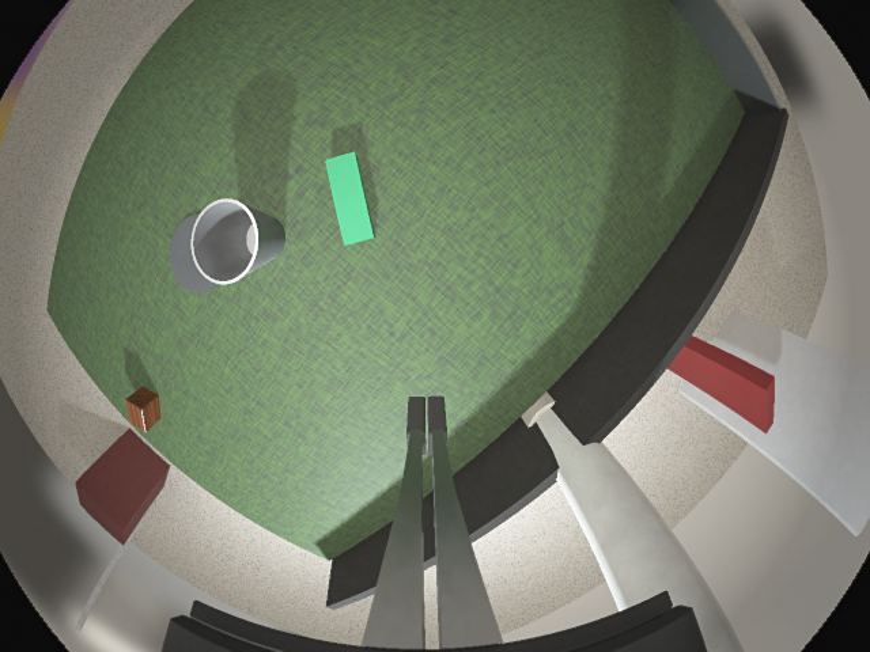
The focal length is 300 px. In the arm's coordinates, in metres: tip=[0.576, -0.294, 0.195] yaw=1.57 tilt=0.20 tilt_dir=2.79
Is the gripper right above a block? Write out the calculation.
Block: pixel (350, 198)
Where the gripper would land: (410, 296)
Error right in the image ≈ -0.064 m
Error up in the image ≈ 0.115 m
Image right, in the arm's axes = (cos(yaw), sin(yaw)) = (cos(1.57), sin(1.57)) = (0.001, 1.000)
Image up, in the arm's axes = (-sin(yaw), cos(yaw)) = (-1.000, 0.001)
Move = error right * image right + error up * image up = -0.064 * (0.001, 1.000) + 0.115 * (-1.000, 0.001) = (-0.115, -0.064) m
Goal = tip + move = (0.576, -0.294) + (-0.115, -0.064) = (0.461, -0.358) m
Distance to move = sqrt((-0.115)^2 + (-0.064)^2) = 0.132 m
Lined up (within 0.02 m)? 0.132 >= 0.02, so no
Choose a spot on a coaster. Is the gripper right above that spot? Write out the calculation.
Coaster: pixel (185, 261)
Where the gripper would land: (410, 296)
Error right in the image ≈ -0.308 m
Error up in the image ≈ 0.067 m
Image right, in the arm's axes = (cos(yaw), sin(yaw)) = (cos(1.57), sin(1.57)) = (0.001, 1.000)
Image up, in the arm's axes = (-sin(yaw), cos(yaw)) = (-1.000, 0.001)
Move = error right * image right + error up * image up = -0.308 * (0.001, 1.000) + 0.067 * (-1.000, 0.001) = (-0.067, -0.308) m
Goal = tip + move = (0.576, -0.294) + (-0.067, -0.308) = (0.509, -0.602) m
Distance to move = sqrt((-0.067)^2 + (-0.308)^2) = 0.315 m
Lined up (within 0.02 m)? 0.315 >= 0.02, so no
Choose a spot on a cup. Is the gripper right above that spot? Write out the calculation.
Cup: pixel (234, 241)
Where the gripper would land: (410, 296)
Error right in the image ≈ -0.206 m
Error up in the image ≈ 0.082 m
Image right, in the arm's axes = (cos(yaw), sin(yaw)) = (cos(1.57), sin(1.57)) = (0.001, 1.000)
Image up, in the arm's axes = (-sin(yaw), cos(yaw)) = (-1.000, 0.001)
Move = error right * image right + error up * image up = -0.206 * (0.001, 1.000) + 0.082 * (-1.000, 0.001) = (-0.082, -0.206) m
Goal = tip + move = (0.576, -0.294) + (-0.082, -0.206) = (0.494, -0.500) m
Distance to move = sqrt((-0.082)^2 + (-0.206)^2) = 0.222 m
Lined up (within 0.02 m)? 0.222 >= 0.02, so no
